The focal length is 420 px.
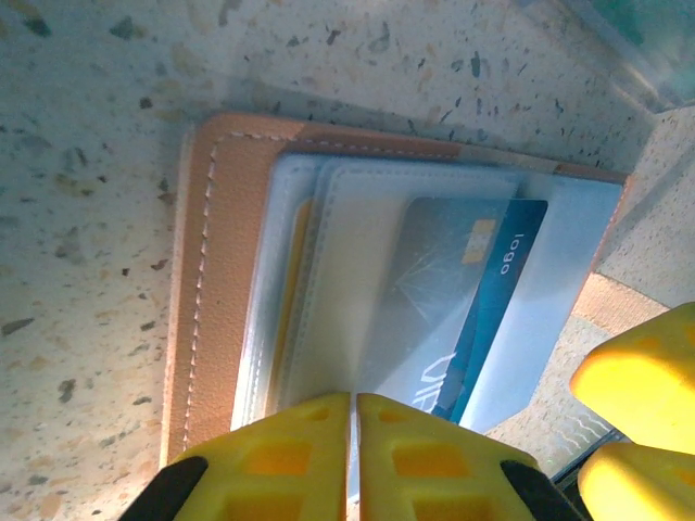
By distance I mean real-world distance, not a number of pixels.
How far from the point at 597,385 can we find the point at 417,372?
0.156 ft

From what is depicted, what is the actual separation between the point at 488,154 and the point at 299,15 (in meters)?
0.06

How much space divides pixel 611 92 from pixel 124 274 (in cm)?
14.4

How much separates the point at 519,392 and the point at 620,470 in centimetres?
8.4

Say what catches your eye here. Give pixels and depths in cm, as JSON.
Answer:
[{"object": "card holder", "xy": [218, 272], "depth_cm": 6.8}]

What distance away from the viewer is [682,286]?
13.54 inches

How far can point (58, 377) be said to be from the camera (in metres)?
0.06

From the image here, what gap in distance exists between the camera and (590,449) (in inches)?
16.43

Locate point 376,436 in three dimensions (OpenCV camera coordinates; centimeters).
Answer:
(0.5, 2.9, 6.9)

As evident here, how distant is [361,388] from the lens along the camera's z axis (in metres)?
0.09

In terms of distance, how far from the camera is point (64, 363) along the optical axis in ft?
0.21

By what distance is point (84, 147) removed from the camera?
0.05 meters

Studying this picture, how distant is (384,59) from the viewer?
75mm

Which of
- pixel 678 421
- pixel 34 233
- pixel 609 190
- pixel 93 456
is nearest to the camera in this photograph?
pixel 34 233

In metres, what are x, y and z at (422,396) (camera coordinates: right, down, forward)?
(0.020, 0.036, 0.112)

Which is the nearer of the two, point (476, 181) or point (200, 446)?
point (200, 446)

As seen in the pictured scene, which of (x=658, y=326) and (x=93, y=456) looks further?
(x=658, y=326)

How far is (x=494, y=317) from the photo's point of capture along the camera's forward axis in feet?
0.39
